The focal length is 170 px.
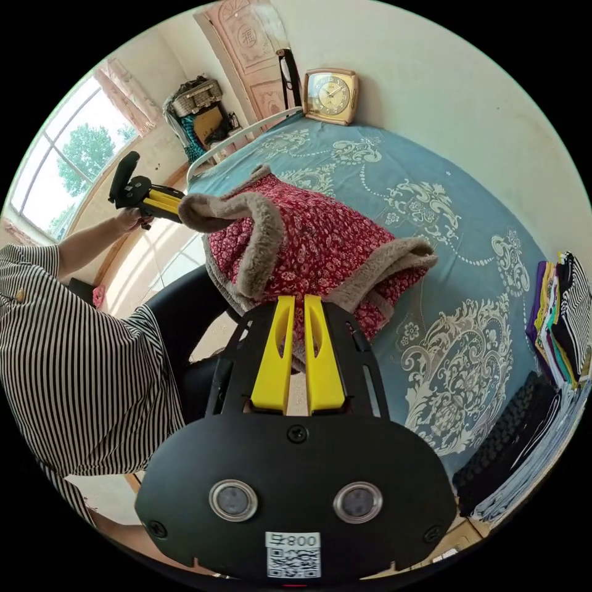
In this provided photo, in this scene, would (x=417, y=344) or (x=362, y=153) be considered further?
(x=362, y=153)

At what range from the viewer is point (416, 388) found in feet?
0.886

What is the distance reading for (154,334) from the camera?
12.23 inches

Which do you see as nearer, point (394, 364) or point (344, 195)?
point (394, 364)

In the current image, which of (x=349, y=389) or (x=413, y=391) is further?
(x=413, y=391)

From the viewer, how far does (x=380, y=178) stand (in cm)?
43.7

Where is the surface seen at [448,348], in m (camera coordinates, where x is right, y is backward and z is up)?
(0.322, -0.277, -0.097)

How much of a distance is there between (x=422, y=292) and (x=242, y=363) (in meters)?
0.393

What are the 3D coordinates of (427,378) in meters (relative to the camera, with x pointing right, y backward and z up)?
(0.264, -0.271, -0.154)

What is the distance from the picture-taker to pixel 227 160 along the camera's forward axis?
65.2 centimetres

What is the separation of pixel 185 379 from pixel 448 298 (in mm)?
602

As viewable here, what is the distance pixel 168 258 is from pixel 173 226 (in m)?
0.444

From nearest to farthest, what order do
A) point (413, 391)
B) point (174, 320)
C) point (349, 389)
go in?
point (349, 389)
point (413, 391)
point (174, 320)

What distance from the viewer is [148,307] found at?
1.177ft

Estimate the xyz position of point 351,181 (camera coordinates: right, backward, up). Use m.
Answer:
(0.173, -0.458, 0.383)

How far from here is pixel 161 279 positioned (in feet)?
4.641

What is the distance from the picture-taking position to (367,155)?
1.572ft

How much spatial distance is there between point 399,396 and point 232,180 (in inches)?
34.92

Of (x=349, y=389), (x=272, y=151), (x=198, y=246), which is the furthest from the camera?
(x=198, y=246)

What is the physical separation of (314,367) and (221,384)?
41 millimetres

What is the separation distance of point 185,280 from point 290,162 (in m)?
0.574

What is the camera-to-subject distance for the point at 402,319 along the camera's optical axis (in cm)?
31.6

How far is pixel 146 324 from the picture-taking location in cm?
31.5
